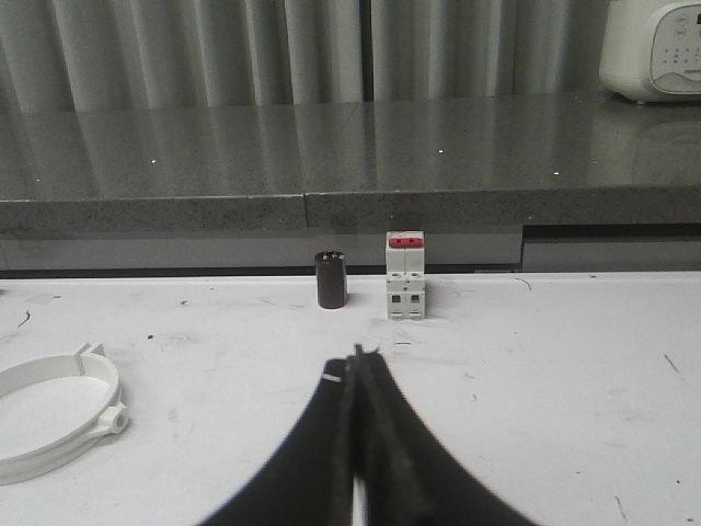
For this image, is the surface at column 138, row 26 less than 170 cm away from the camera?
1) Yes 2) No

1

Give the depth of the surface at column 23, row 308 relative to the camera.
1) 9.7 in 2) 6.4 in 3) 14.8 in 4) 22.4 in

4

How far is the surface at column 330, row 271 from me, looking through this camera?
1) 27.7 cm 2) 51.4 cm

2

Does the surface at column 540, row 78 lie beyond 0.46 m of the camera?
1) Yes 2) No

1

